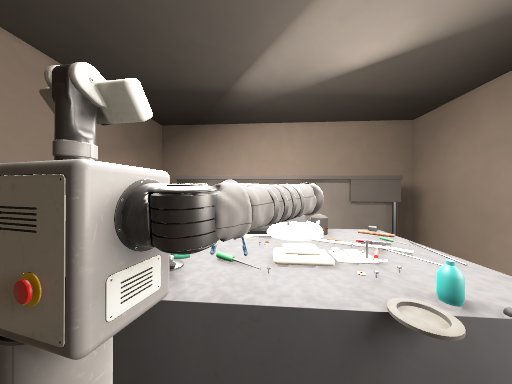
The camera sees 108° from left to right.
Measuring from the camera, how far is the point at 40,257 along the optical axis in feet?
0.838

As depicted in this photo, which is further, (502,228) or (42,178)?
(502,228)

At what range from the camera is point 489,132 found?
2404 millimetres

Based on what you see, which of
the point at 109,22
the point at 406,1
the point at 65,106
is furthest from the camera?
the point at 109,22

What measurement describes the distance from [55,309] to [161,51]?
242.5 centimetres

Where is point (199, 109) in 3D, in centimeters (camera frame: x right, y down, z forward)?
(-99.4, -145.2, 327.7)

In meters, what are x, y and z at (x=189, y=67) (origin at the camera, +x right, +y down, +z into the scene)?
(-0.774, -1.449, 2.167)

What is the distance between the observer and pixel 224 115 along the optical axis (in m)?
3.529

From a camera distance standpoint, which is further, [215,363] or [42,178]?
[215,363]

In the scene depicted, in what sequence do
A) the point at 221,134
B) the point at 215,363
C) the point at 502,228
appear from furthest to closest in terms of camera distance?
the point at 221,134 → the point at 502,228 → the point at 215,363

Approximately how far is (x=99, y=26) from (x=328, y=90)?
8.539 feet

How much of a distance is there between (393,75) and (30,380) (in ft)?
10.946

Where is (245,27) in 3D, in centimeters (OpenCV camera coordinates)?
(-9.2, -144.4, 163.5)

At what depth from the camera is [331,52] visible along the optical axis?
192.1cm

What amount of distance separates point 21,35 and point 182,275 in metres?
2.710

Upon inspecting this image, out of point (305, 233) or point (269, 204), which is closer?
point (269, 204)

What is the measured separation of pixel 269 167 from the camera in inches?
153.96

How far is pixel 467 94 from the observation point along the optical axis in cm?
267.6

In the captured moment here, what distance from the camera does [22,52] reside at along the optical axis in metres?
1.792

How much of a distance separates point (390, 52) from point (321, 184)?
1.939 metres

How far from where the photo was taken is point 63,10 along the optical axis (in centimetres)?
149.0

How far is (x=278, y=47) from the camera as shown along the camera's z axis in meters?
1.859

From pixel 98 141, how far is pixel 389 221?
15.502 feet
